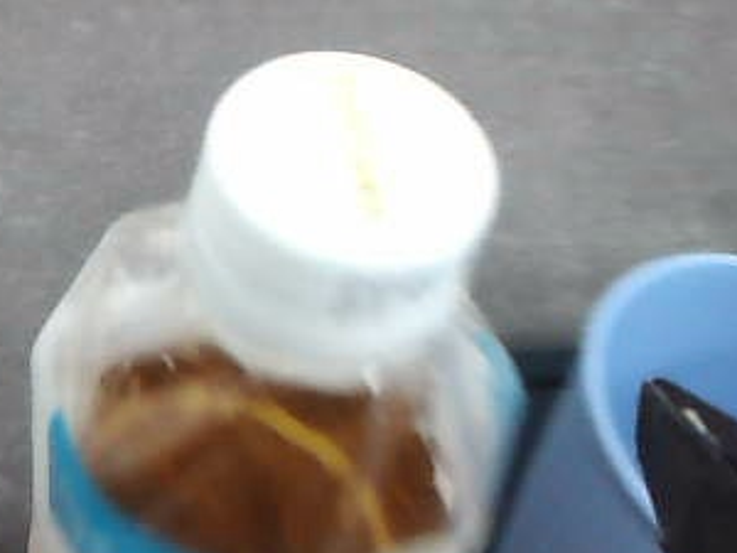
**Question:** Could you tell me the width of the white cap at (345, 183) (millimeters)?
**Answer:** ~32 millimeters.

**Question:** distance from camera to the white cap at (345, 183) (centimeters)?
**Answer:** ~11.3 centimeters.

